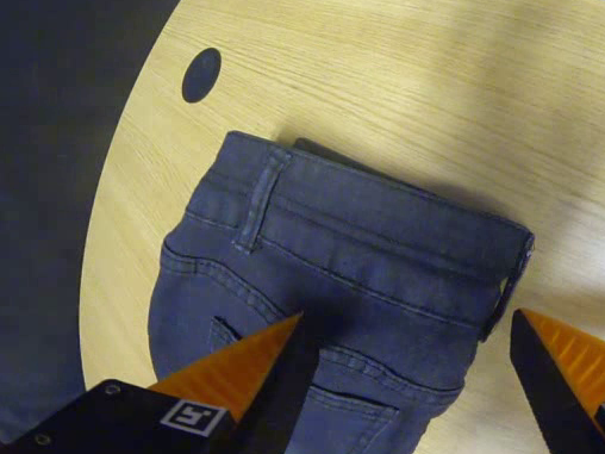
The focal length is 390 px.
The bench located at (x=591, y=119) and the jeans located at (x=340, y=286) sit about 149 mm from each other.
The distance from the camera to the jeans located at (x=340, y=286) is 164 mm.
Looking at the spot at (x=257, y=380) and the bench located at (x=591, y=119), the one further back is the bench located at (x=591, y=119).
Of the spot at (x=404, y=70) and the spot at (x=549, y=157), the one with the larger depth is the spot at (x=404, y=70).
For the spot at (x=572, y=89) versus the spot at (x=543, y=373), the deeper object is the spot at (x=572, y=89).
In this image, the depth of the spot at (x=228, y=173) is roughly 197 mm.
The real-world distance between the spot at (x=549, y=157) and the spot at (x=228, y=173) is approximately 162 mm.
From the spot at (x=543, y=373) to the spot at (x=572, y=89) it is 151 mm.
